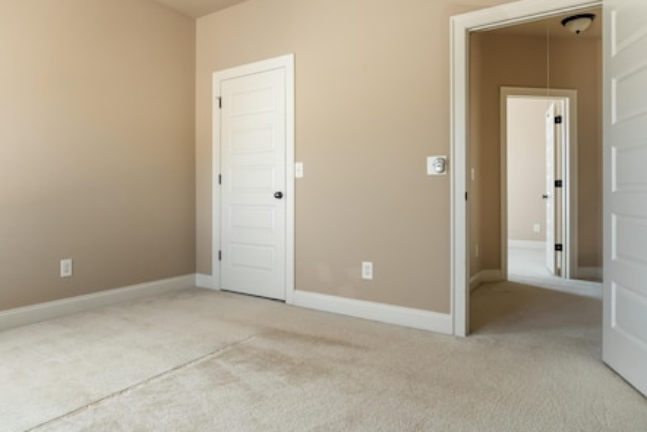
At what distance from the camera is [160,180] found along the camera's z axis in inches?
151

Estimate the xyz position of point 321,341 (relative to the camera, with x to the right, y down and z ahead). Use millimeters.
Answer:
(-28, 783, 2751)

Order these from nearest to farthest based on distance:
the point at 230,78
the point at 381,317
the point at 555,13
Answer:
the point at 555,13 < the point at 381,317 < the point at 230,78

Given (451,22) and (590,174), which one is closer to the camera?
(451,22)

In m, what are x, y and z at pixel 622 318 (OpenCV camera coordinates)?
(1.46, 0.49, 2.34)

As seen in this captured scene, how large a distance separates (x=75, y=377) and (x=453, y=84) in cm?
280

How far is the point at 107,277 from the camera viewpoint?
3.40m

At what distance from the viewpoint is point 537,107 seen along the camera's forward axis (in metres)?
7.34

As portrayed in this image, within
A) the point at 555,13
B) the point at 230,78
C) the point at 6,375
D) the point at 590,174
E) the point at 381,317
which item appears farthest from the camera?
the point at 590,174

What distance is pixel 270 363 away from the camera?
2.36 metres

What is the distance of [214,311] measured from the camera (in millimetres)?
3362

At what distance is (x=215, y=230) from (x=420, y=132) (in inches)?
84.7

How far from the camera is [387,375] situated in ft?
7.46

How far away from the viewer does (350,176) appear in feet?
10.9

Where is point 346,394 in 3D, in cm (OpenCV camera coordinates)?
(9, 81, 203)

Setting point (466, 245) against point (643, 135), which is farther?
point (466, 245)

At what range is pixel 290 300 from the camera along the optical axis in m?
3.65

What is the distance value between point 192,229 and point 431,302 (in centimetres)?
238

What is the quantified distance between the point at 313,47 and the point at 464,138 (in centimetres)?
144

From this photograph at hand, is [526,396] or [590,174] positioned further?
[590,174]

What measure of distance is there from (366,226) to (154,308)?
5.96 ft

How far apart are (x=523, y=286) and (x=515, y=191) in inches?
125

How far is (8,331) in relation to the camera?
2680mm
